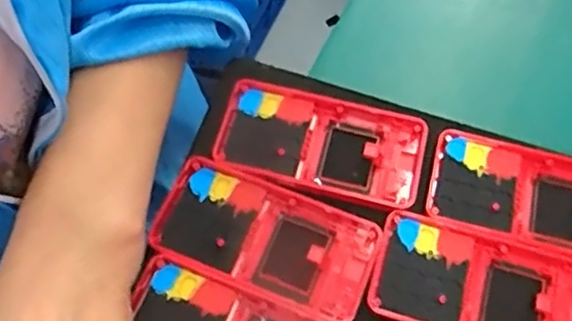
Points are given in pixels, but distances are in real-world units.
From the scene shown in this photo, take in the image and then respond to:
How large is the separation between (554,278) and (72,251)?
26.3 centimetres

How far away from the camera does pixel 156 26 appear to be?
1.126 feet

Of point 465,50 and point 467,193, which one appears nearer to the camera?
point 467,193

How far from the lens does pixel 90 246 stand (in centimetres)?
29.6

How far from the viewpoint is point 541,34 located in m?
1.037

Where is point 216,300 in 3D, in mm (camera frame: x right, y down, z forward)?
(-37, 76, 344)

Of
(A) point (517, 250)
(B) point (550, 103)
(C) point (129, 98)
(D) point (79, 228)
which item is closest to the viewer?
(D) point (79, 228)

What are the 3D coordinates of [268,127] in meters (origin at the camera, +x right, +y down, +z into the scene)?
(-0.011, -0.021, 0.397)

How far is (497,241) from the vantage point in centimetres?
36.4

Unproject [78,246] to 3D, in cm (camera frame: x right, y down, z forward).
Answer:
(-9.6, 4.0, 29.3)

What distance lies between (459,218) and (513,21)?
80.8 centimetres

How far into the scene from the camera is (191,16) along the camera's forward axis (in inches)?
13.96

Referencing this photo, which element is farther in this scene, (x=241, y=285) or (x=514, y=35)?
(x=514, y=35)

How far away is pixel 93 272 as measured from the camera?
293 millimetres

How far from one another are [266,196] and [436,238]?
10.1 cm

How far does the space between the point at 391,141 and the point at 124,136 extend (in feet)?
0.545

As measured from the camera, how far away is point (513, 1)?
1062 millimetres

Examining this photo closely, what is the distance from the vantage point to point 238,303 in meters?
0.345

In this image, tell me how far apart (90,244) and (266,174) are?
4.60 inches

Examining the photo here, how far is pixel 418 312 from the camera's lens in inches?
13.73

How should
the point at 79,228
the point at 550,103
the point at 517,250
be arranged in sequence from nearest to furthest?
the point at 79,228, the point at 517,250, the point at 550,103

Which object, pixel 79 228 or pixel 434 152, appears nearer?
pixel 79 228

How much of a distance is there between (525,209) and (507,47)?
799 millimetres
